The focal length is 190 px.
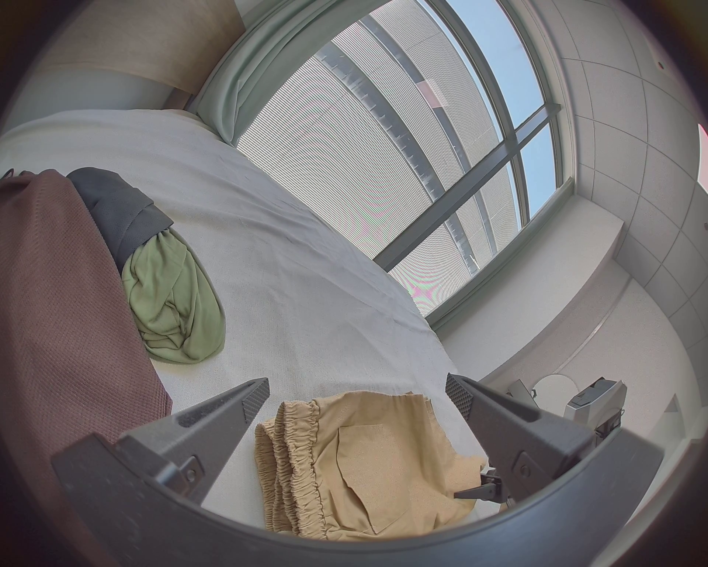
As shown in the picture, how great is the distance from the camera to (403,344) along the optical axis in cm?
61.3

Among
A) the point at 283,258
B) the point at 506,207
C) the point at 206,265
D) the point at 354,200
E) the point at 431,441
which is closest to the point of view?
the point at 206,265

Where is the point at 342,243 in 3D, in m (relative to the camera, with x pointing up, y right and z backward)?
(0.220, -0.062, -1.010)

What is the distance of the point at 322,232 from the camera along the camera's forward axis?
2.805 feet

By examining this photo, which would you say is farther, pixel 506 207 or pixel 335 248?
pixel 506 207

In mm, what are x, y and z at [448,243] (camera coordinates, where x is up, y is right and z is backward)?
(357, 837, -1554)

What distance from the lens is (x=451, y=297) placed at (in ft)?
6.236

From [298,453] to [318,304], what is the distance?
291 millimetres

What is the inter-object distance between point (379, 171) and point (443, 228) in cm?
70.4

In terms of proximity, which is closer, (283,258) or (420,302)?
(283,258)

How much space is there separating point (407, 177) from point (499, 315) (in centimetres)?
162.6

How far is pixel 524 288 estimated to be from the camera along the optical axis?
62.02 inches

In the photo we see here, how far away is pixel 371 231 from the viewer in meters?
1.406

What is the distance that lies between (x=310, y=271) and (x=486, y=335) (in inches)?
78.26

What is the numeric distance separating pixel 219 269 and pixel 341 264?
503mm

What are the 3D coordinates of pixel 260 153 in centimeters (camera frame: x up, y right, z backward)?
(69.1, -49.3, -82.5)

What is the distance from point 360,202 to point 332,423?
1.268 meters

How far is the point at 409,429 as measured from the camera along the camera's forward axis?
27.2 centimetres

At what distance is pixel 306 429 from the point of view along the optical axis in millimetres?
130

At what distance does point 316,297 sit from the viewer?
40.3 centimetres

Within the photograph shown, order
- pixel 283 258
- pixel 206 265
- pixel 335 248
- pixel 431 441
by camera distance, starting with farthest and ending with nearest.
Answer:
pixel 335 248 > pixel 283 258 > pixel 431 441 > pixel 206 265

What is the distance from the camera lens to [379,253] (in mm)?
1555

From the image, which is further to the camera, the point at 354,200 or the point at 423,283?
the point at 423,283
